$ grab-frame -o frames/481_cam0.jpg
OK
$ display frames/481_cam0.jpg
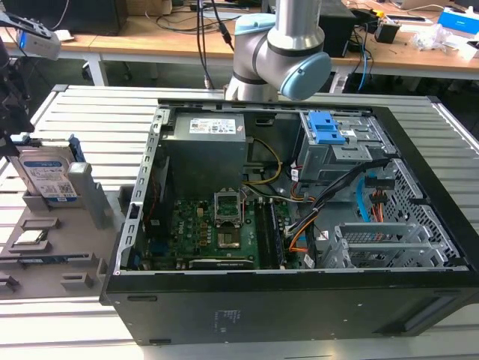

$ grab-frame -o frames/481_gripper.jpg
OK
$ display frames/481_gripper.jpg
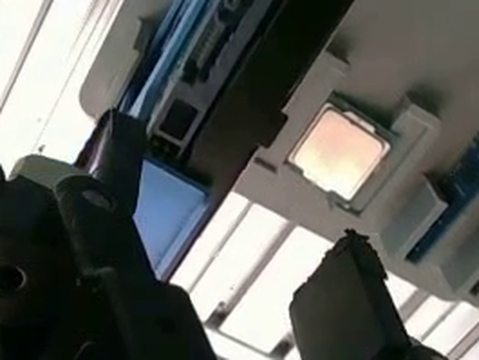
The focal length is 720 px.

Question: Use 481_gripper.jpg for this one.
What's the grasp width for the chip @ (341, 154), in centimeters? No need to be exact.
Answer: 3 cm

